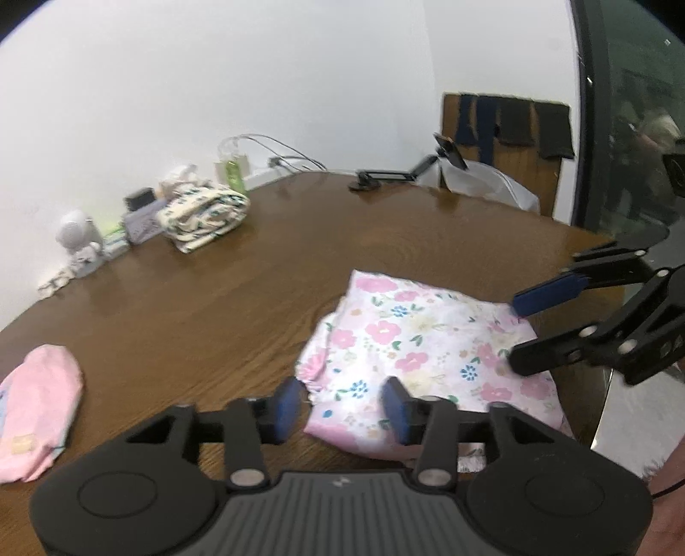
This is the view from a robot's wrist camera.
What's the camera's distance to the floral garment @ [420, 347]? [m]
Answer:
Roughly 0.177 m.
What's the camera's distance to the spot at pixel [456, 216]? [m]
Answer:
Roughly 0.419 m.
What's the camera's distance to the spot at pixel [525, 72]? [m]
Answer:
Roughly 0.732 m.
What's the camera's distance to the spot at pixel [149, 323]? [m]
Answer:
Roughly 0.309 m.
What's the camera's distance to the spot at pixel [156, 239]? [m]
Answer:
Roughly 0.529 m.
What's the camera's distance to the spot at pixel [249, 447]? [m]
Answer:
Roughly 0.072 m.
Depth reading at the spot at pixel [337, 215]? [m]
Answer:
Roughly 0.466 m.
